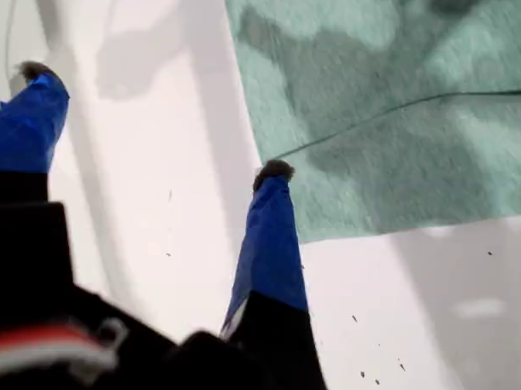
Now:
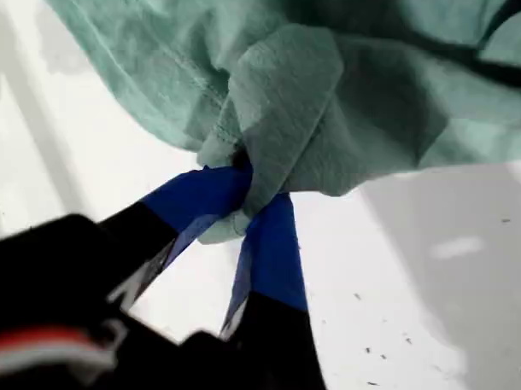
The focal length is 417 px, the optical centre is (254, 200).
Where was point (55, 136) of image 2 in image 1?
[104, 142]
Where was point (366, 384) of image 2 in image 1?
out of view
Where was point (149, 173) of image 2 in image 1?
[187, 184]
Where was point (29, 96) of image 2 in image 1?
[88, 102]
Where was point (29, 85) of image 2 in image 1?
[90, 93]
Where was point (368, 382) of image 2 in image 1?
out of view
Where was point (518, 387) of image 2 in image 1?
out of view
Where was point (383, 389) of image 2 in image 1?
out of view
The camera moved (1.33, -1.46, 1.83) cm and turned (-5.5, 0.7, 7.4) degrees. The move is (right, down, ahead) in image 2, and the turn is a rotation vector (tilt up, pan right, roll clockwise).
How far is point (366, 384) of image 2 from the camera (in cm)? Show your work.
Match in image 1: out of view, so can't triangulate
Estimated depth ≈ 25.0 cm
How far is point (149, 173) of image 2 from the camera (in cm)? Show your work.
Match in image 1: (187, 184)
Lens distortion: small
With the camera's turn undone = (187, 184) rotated by (5.5, -0.7, -7.4) degrees = (177, 153)
Disparity in x = 177 - 149 = 28 px
Pixels from centre = 177 - 254 = -77 px
Depth = (focal length · move right - pixels from centre · move ahead) / disparity = (417 · 1.33 - (-77) · 1.83) / 28 = (554.61 - (-140.91)) / 28 = 695.52 / 28 = 24.8 cm
